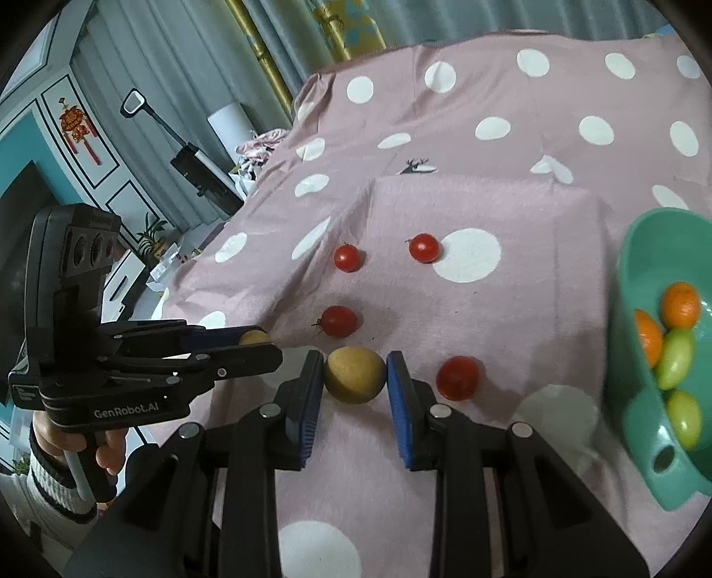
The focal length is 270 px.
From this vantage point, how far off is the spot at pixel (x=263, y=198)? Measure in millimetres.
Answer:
Around 518 millimetres.
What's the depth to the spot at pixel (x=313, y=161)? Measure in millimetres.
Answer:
554 millimetres, roughly.
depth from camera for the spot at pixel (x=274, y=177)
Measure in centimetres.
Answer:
It's roughly 56.8 centimetres from the lens.
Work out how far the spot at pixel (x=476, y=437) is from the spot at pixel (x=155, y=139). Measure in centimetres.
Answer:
About 220.2 centimetres apart.
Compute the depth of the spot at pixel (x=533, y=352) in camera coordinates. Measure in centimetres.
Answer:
Roughly 15.2 centimetres.
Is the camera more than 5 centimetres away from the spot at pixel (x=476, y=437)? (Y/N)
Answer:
Y
